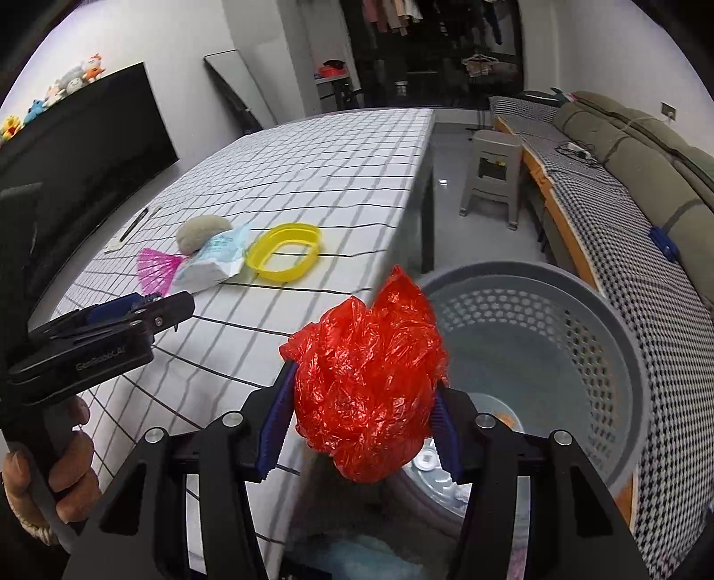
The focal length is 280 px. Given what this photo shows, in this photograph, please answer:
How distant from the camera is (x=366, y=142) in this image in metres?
0.510

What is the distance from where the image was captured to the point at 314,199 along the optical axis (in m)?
0.352

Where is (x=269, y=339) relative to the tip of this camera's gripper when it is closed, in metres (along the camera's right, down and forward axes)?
(-0.070, -0.009, 0.077)

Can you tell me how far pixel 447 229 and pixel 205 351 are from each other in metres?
1.478

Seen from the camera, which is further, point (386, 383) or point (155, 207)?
point (155, 207)

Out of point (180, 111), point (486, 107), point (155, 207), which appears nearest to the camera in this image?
point (155, 207)

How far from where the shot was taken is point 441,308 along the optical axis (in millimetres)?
279

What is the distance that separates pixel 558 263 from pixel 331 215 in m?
1.124

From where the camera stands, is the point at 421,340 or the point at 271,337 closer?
the point at 421,340

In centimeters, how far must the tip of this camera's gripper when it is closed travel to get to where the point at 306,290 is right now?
12.4

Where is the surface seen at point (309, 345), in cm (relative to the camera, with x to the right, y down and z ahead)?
(-1.9, 1.6, 10.6)

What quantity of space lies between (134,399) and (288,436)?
17.4 centimetres

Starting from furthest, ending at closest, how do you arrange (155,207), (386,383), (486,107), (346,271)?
(486,107)
(155,207)
(346,271)
(386,383)

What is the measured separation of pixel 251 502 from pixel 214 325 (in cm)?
16.0

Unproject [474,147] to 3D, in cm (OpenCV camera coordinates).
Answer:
(63.6, -85.6, 122.6)

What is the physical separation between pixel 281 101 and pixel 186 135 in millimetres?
921

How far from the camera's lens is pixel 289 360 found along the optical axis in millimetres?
109

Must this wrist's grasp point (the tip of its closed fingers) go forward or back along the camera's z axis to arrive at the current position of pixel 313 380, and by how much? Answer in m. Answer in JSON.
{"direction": "back", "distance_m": 0.034}

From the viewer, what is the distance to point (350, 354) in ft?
0.317

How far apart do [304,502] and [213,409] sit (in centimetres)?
9.5

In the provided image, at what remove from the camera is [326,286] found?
0.233 m

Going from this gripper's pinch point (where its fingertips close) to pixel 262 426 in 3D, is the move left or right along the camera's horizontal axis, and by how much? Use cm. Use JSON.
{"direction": "left", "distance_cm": 2.9}

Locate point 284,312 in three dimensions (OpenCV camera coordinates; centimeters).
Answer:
(-6.1, 0.7, 22.2)

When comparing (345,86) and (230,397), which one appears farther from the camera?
(345,86)

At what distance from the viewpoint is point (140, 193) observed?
1.171 meters

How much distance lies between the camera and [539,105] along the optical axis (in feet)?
5.287

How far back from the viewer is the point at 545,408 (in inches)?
11.29
